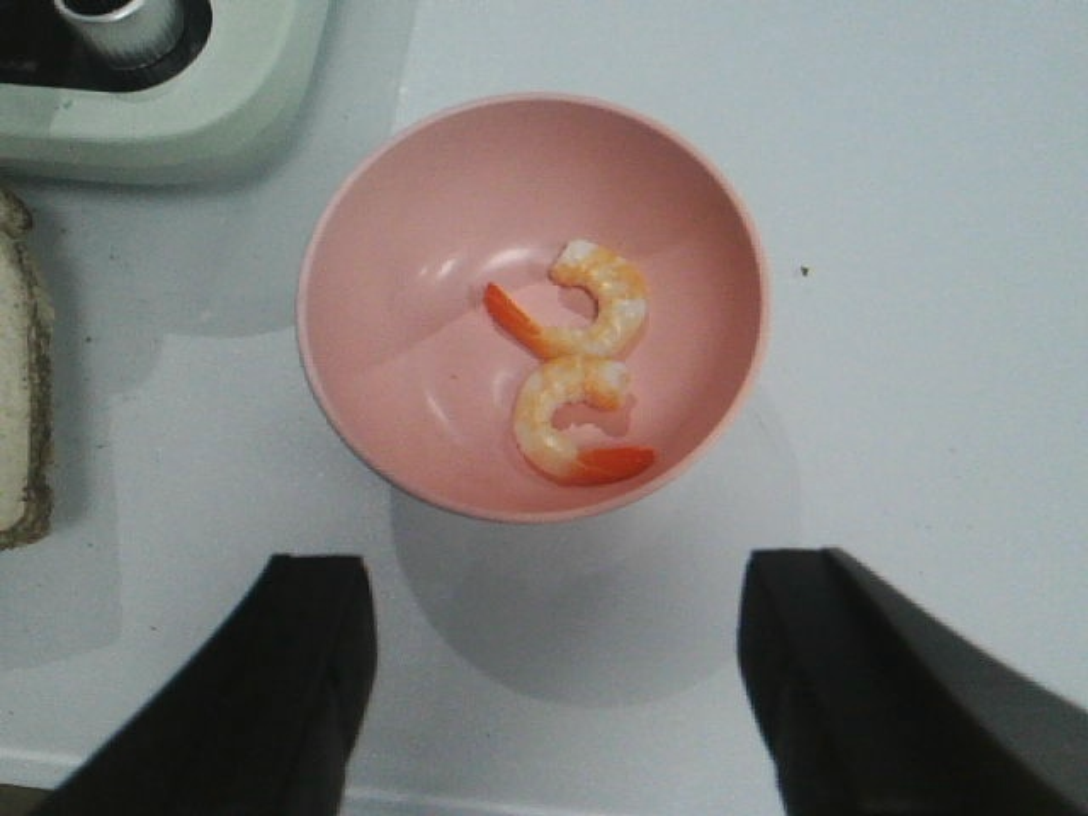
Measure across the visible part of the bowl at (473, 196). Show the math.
Physical size ≈ 13.2 cm
Edges: (298, 307), (767, 307)
Size in pixels = 767 − 298 = 469 px
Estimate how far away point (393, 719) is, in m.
0.258
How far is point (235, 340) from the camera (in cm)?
30.3
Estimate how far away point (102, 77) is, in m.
0.268
